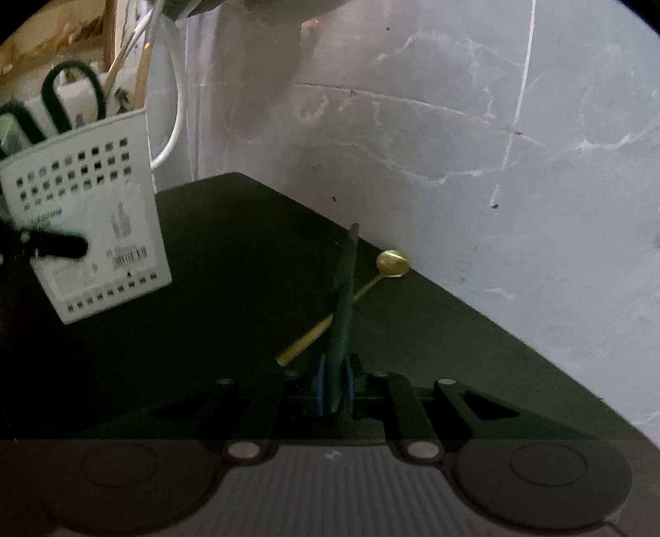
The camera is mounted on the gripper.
> please estimate depth for the point at column 593, row 229
I need it in centimeters.
15.0
> please estimate depth for the point at column 540, row 393
I need it in centimeters.
19.1
> please estimate depth for the point at column 426, row 333
I need it in centimeters.
23.3
> please estimate depth for the point at column 536, row 217
I need it in centimeters.
18.2
> please estimate depth for the point at column 164, row 482
I need it in centimeters.
4.0
> please estimate depth for the point at column 138, row 340
I need it in centimeters.
19.7
